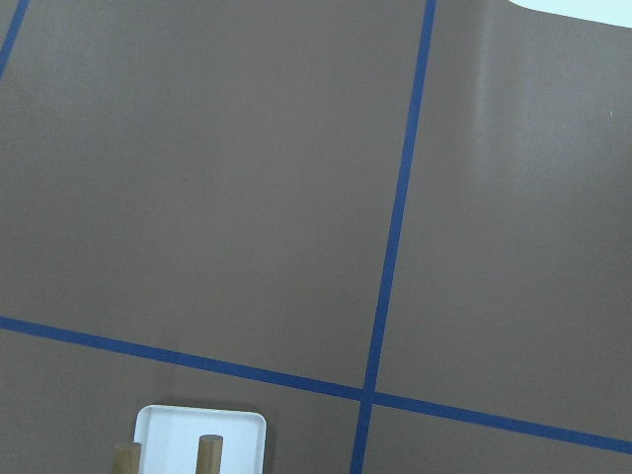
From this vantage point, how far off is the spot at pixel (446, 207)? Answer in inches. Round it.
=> 17 in
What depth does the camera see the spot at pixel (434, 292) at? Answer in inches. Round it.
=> 16 in
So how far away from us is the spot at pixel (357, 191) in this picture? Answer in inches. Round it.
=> 17 in
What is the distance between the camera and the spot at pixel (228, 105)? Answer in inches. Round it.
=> 17 in
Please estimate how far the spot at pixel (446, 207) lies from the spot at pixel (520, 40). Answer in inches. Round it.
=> 8 in
